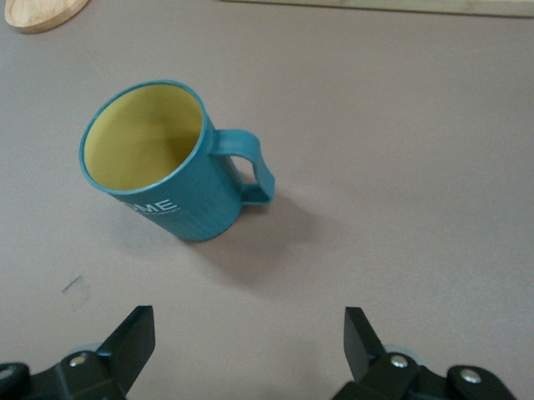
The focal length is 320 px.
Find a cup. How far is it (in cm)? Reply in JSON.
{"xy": [154, 153], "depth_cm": 25.8}
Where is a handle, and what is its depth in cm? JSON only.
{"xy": [232, 142], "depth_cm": 19.0}
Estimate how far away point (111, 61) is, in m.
0.384
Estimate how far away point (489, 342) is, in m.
0.193
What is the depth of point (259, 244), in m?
0.249
